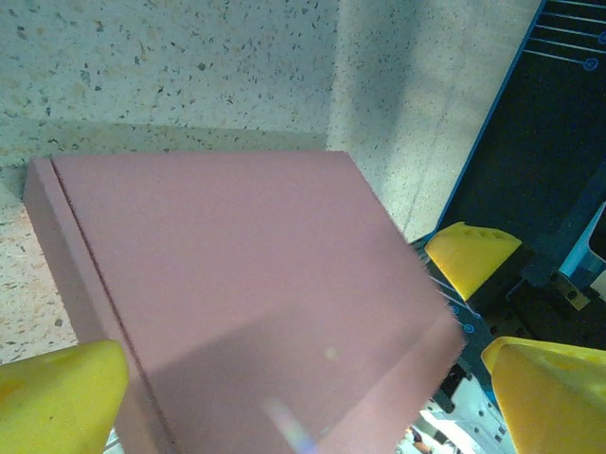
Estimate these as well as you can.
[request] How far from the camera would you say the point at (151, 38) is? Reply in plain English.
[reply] 15 centimeters.
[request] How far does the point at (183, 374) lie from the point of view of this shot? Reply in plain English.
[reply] 11 centimeters or so.
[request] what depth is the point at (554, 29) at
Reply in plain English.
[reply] Its depth is about 56 centimeters.
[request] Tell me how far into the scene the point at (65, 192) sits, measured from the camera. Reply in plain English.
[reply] I'd say 12 centimeters.
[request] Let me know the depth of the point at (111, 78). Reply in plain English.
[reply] Depth: 14 centimeters.
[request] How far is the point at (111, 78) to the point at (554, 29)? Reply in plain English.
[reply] It's about 67 centimeters.
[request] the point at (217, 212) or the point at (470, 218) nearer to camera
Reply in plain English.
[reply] The point at (217, 212) is closer.
